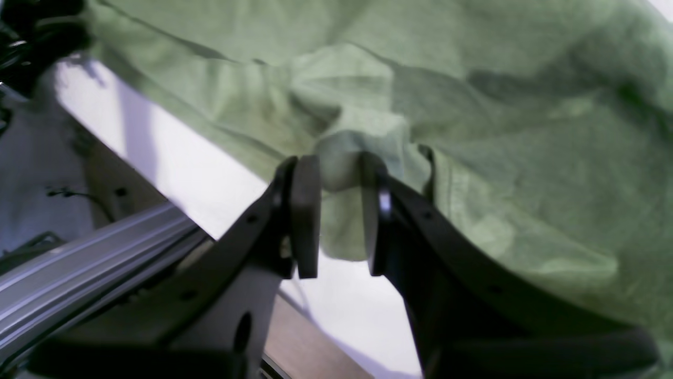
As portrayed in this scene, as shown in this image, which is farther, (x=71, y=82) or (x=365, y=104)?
(x=71, y=82)

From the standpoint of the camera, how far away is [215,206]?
26.5 centimetres

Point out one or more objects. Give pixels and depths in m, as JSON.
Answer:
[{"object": "metal rail", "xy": [89, 274], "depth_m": 0.307}, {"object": "T-shirt", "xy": [473, 131], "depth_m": 0.128}]

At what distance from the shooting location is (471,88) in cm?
12.4

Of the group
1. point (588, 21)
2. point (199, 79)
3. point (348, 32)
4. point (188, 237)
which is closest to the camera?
point (588, 21)

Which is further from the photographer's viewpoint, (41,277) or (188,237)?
(188,237)

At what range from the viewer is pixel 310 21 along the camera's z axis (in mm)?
162

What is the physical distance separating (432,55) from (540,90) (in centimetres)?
4.5

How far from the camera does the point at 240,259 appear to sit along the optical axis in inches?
2.68

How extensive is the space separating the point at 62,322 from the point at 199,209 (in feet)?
0.614

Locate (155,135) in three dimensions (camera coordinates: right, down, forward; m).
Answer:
(-0.172, -0.052, 0.271)

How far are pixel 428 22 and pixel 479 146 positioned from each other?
60mm

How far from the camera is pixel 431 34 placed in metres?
0.127

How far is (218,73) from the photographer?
0.643 ft

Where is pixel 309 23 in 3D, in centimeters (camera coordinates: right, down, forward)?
(-1.6, -9.4, 16.3)

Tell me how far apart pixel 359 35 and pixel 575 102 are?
0.099 m

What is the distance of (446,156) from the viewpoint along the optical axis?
13.3cm

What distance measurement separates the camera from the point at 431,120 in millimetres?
133
